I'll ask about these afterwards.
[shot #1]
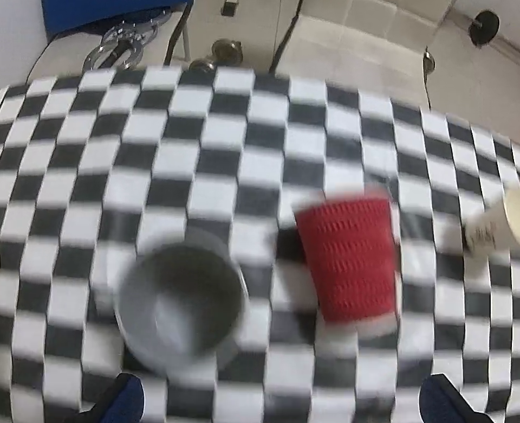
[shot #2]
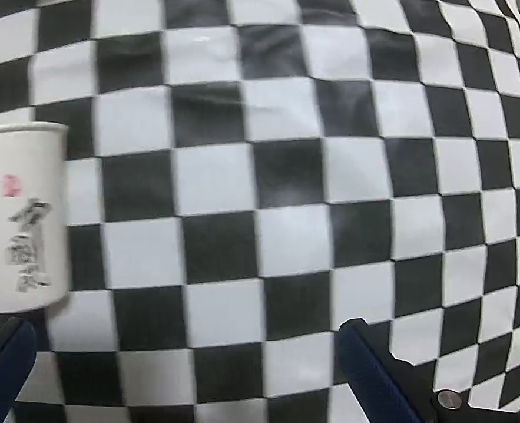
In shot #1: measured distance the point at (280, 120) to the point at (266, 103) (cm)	3
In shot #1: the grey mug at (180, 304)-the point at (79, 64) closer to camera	grey mug at (180, 304)
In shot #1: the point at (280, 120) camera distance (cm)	37
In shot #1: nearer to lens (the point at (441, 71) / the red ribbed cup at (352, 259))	red ribbed cup at (352, 259)
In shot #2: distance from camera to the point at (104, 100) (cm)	20
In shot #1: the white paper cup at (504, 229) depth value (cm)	27
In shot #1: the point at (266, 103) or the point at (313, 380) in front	point at (313, 380)
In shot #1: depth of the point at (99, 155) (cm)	34
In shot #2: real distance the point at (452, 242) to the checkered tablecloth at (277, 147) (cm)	14
